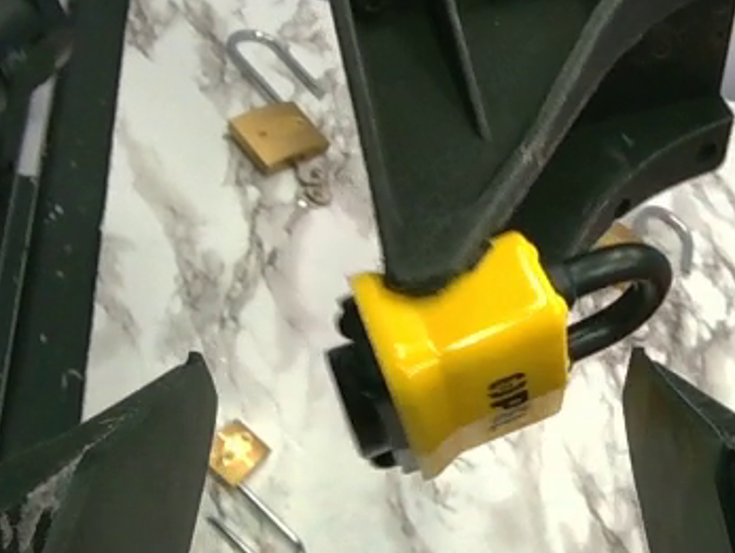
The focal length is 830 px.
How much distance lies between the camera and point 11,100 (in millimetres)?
410

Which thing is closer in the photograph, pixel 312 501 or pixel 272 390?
pixel 312 501

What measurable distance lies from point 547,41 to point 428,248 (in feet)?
0.192

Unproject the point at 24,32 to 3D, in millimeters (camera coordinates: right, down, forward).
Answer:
(-159, -114, 404)

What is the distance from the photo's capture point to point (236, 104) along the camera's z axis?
0.605m

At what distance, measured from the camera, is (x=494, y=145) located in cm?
15.7

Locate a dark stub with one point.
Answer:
[367, 397]

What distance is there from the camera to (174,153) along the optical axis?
1.838ft

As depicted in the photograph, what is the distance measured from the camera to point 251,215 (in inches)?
21.66

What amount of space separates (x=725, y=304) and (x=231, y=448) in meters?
0.422

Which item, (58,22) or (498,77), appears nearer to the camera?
(498,77)

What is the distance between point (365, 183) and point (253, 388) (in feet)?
0.619

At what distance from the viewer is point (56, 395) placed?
0.445 metres

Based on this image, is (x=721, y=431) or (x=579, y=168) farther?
(x=579, y=168)

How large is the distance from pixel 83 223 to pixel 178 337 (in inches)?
3.78

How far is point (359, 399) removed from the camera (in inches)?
6.05

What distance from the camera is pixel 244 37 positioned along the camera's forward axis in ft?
2.125

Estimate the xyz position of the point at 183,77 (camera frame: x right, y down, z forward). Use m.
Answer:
(-0.129, -0.141, 0.603)
